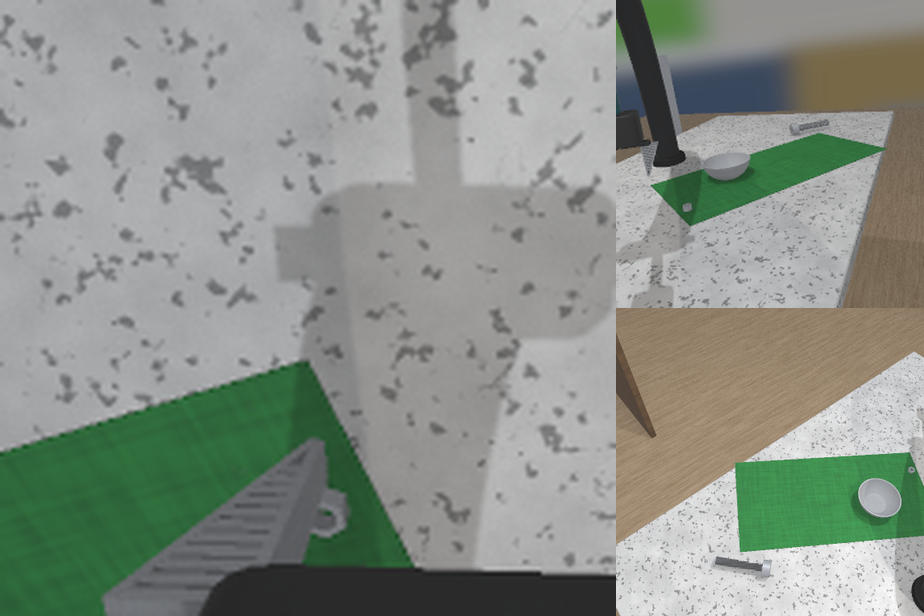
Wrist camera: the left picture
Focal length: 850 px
Question: Guess how far the nut @ x=337, y=513 is from the lens.
a: 10.9cm
b: 23.4cm
c: 16.0cm
d: 34.3cm
Answer: d: 34.3cm

Question: Calculate the distance from pixel x=5, y=341 to the nut @ x=337, y=513.
a: 8.5cm
b: 3.3cm
c: 13.7cm
d: 5.3cm
Answer: c: 13.7cm

Question: In terms of distance to the camera, which is greater: pixel x=124, y=524 or pixel x=118, y=192?
a: pixel x=118, y=192
b: pixel x=124, y=524
Answer: b: pixel x=124, y=524

Question: Of pixel x=132, y=408 and pixel x=580, y=144, which sits deeper in the scene?
a: pixel x=132, y=408
b: pixel x=580, y=144
Answer: a: pixel x=132, y=408

Question: Camera distance of pixel x=5, y=341?
a: 34.7cm
b: 62.5cm
Answer: a: 34.7cm

Question: Calculate the distance from pixel x=580, y=144 to pixel x=124, y=524.
a: 23.9cm
b: 14.8cm
Answer: a: 23.9cm

Question: I need the actual distance from pixel x=118, y=192 to pixel x=132, y=408, not the on-screen one.
a: 2.0cm
b: 4.2cm
c: 18.6cm
d: 8.8cm
Answer: d: 8.8cm

